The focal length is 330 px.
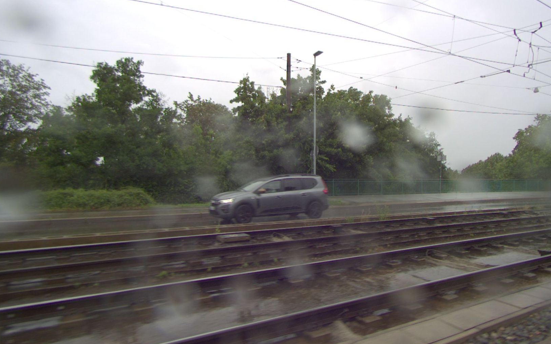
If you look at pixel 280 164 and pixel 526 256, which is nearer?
pixel 526 256

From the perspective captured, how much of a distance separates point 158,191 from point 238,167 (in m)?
5.72

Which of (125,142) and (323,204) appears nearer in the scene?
(323,204)

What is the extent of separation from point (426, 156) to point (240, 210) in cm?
5372

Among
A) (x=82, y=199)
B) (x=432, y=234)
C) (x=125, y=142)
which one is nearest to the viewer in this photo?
(x=432, y=234)

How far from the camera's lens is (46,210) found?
13.0 m

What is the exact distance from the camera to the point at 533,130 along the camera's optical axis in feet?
189

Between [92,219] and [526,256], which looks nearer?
[526,256]

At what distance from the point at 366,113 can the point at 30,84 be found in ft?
106

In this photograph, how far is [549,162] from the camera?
135ft

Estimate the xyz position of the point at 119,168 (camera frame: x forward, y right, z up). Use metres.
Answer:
(21.87, -10.11, 0.22)

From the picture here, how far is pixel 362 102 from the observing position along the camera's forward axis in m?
29.9

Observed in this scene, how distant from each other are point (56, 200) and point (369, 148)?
2331 centimetres

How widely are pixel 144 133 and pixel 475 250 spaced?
2217 centimetres

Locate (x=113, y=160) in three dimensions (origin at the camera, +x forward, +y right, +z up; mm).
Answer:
(19590, -9380, 633)

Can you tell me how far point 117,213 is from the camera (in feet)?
40.1

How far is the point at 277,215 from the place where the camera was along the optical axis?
11.8 metres

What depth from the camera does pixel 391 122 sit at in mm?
27180

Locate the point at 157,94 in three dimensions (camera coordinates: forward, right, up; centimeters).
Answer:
(2363, -828, 524)

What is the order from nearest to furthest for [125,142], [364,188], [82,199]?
[82,199] < [125,142] < [364,188]

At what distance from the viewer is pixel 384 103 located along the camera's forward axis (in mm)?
29902

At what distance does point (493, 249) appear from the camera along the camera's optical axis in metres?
7.06

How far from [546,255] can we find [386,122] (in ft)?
76.5
